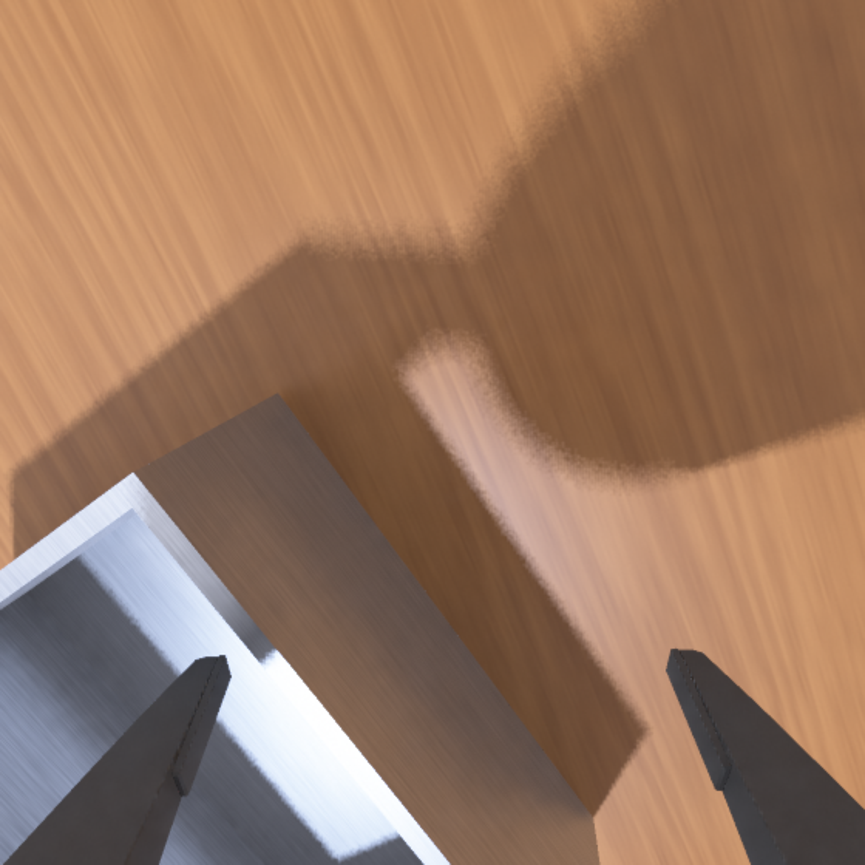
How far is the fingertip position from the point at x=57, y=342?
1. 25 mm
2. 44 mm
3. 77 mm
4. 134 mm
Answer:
4.
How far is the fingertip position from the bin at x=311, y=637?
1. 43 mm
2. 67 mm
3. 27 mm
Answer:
3.
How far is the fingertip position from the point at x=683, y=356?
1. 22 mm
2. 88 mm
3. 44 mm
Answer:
2.
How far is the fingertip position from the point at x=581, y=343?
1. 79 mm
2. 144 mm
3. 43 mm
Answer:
1.
